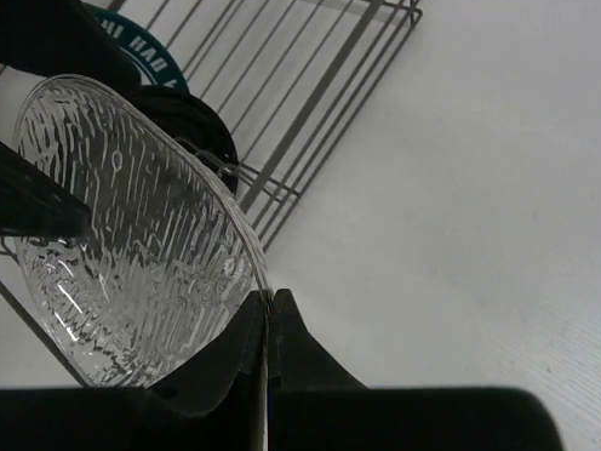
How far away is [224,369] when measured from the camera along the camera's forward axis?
84mm

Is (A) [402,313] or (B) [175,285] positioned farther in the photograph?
(A) [402,313]

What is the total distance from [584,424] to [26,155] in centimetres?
33.3

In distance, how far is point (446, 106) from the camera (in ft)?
1.304

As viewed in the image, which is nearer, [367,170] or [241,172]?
[367,170]

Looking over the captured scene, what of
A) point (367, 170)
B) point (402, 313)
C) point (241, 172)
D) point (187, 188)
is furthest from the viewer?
point (241, 172)

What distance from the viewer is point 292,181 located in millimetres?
429

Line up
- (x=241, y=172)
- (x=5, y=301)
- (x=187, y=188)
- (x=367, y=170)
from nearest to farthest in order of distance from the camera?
(x=187, y=188)
(x=367, y=170)
(x=241, y=172)
(x=5, y=301)

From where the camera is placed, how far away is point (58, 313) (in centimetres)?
19.6

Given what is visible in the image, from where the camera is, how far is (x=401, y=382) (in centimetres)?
33.6

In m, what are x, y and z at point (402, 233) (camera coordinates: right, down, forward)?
(0.079, 0.006, 0.374)

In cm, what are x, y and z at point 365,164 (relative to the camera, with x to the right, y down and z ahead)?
(5.4, -5.1, 40.7)

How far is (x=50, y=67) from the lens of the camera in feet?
0.691

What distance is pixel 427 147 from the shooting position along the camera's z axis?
0.392 metres

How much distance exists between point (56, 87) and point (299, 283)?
258 millimetres

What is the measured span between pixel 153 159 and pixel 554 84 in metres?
0.332

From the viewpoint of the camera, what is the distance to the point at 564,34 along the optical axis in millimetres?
381

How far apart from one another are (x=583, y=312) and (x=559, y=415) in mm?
67

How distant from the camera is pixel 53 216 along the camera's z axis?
0.152 meters

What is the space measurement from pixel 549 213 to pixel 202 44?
0.392 m

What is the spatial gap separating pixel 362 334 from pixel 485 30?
0.273 metres

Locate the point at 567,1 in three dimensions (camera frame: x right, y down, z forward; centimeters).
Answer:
(21.4, -17.9, 39.0)
